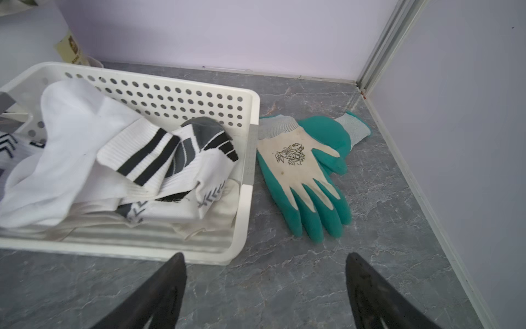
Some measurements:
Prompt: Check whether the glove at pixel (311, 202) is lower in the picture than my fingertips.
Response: No.

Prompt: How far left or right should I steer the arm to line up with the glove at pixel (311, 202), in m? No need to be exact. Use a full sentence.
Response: To be in line with the glove at pixel (311, 202), the fingertips should slide 0.06 meters to the right.

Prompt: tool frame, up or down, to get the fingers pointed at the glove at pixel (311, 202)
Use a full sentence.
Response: In the gripper frame, pointing straight at the glove at pixel (311, 202) requires the gripper to move down.

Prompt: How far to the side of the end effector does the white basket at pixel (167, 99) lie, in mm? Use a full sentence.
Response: The side offset from the fingertips to the white basket at pixel (167, 99) works out to 148 millimeters to the left.

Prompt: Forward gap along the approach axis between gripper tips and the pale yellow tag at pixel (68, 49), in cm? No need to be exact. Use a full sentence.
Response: The approach depth from the fingertips to the pale yellow tag at pixel (68, 49) is about 25 centimeters.

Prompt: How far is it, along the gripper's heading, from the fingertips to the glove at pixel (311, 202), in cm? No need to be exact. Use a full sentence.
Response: For the fingertips to be even with the glove at pixel (311, 202), the arm must advance 13 centimeters.

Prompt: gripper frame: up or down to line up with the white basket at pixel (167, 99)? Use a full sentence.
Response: To aim directly at the white basket at pixel (167, 99), the end effector must shift, in its own frame, up.

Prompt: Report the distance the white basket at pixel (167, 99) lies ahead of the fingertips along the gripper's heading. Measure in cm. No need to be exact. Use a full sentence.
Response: The approach-axis offset between the TCP and the white basket at pixel (167, 99) is 22 centimeters.

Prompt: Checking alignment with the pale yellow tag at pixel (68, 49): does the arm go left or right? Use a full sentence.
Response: With the gripper as reference, the pale yellow tag at pixel (68, 49) sits to the left.

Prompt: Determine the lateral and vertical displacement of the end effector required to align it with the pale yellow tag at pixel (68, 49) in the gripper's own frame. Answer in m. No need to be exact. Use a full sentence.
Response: The alignment correction needed for the pale yellow tag at pixel (68, 49) in the end effector's frame is 0.29 meters to the left and 0.10 meters up.

